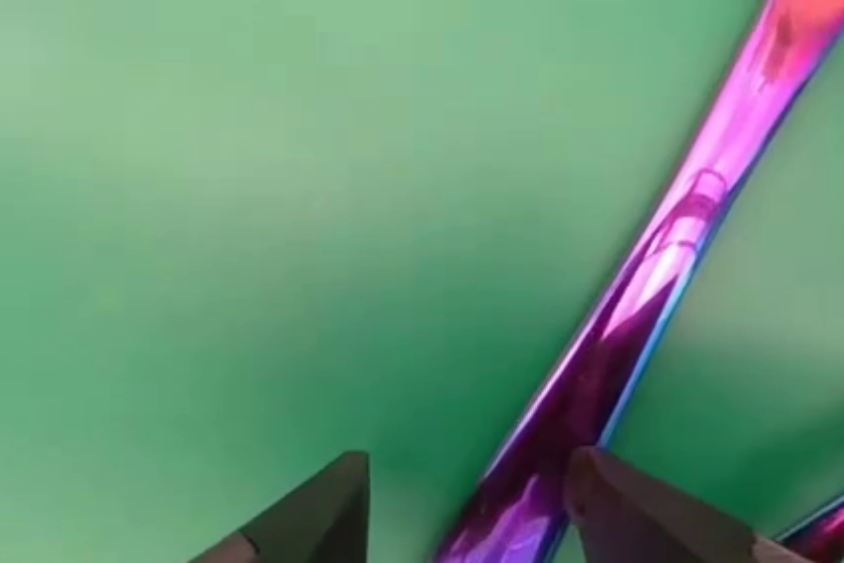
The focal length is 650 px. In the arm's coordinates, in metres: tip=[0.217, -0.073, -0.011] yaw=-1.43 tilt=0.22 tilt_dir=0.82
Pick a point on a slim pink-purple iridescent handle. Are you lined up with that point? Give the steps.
Slim pink-purple iridescent handle: at (612, 359)
Where the gripper would land: (477, 471)
Gap right in the picture ~ 0.021 m
Gap up in the picture ~ 0.020 m
Picture right, in the arm's axes = (cos(yaw), sin(yaw)) = (cos(-1.43), sin(-1.43)) = (0.140, -0.990)
Picture up, in the arm's axes = (-sin(yaw), cos(yaw)) = (0.990, 0.140)
Move = gap right * picture right + gap up * picture up = 0.021 * (0.140, -0.990) + 0.020 * (0.990, 0.140) = (0.023, -0.018) m
Goal = tip + move = (0.217, -0.073) + (0.023, -0.018) = (0.240, -0.091) m
Distance to move = sqrt(0.023**2 + (-0.018)**2) = 0.029 m
Lined up (within 0.02 m)? 0.029 >= 0.02, so no
